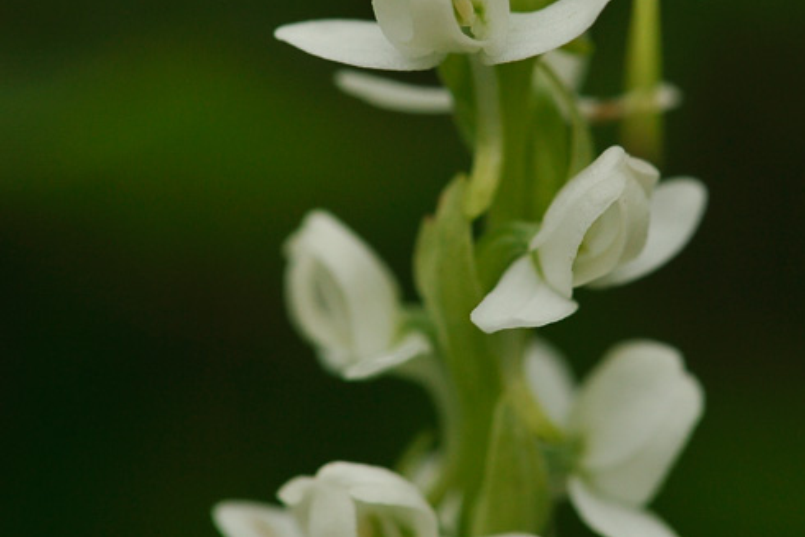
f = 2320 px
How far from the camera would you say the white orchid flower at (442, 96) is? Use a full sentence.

Relative to the camera, the white orchid flower at (442, 96) sits at a depth of 0.087 metres.

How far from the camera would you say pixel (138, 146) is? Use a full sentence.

Relative to the camera, pixel (138, 146) sits at a depth of 0.111 metres.

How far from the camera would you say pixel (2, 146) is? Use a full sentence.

Relative to the camera, pixel (2, 146) sits at a depth of 0.106 metres.

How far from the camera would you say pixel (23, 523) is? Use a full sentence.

Relative to the camera, pixel (23, 523) sits at a depth of 0.113 metres.

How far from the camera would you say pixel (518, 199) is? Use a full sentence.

Relative to the camera, pixel (518, 199) sits at a depth of 0.081 metres.

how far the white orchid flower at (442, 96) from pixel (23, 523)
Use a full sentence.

The white orchid flower at (442, 96) and pixel (23, 523) are 0.038 metres apart.

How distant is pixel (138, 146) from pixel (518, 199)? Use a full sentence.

The real-world distance between pixel (518, 199) and pixel (138, 146) is approximately 0.034 metres.

